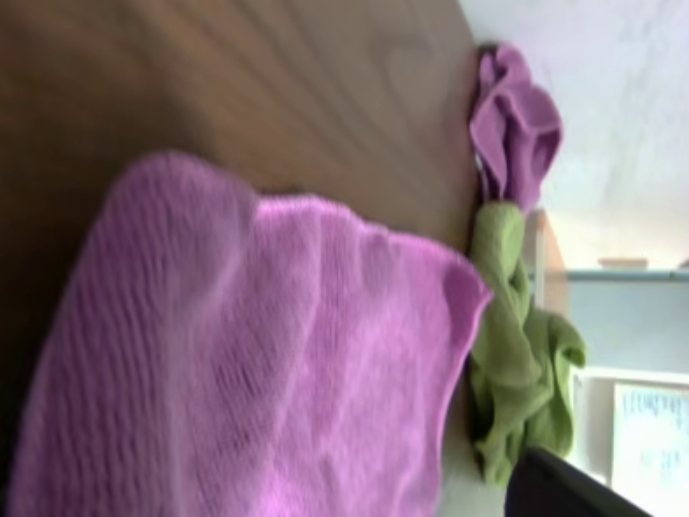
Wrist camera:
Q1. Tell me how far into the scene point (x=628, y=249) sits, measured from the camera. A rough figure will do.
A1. about 165 cm

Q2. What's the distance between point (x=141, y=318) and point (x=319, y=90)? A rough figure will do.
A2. about 13 cm

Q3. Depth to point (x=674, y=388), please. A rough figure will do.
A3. about 307 cm

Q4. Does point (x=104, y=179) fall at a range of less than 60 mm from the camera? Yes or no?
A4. no

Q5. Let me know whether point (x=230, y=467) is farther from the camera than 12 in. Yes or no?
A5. no

